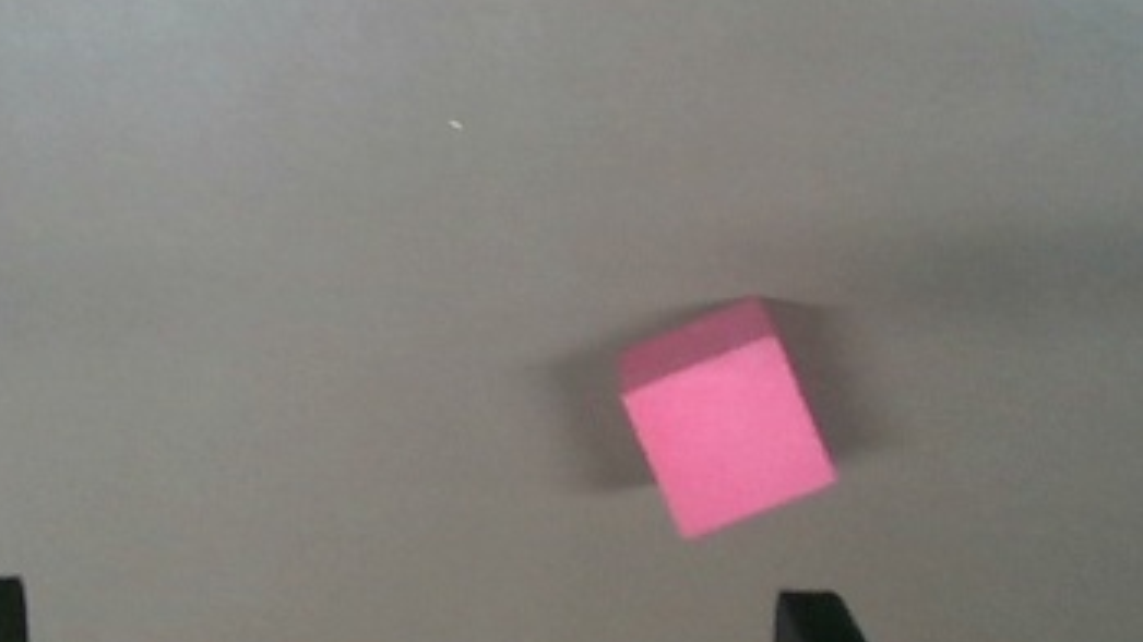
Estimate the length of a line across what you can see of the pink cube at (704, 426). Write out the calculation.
Physical size ≈ 5.9 cm
Opposite edges: (647, 451), (798, 387)
Apparent size = √((798 − 647)² + (451 − 387)²) = 164 px
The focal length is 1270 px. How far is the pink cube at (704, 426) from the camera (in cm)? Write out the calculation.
Depth = focal length × physical size / apparent size = 1270 × 5.9 / 164 = 45.7 cm
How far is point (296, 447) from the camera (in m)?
0.537
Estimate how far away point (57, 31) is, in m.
0.523
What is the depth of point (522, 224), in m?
0.513
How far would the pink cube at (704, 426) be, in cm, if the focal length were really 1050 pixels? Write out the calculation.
Depth = focal length × physical size / apparent size = 1050 × 5.9 / 164 = 37.8 cm
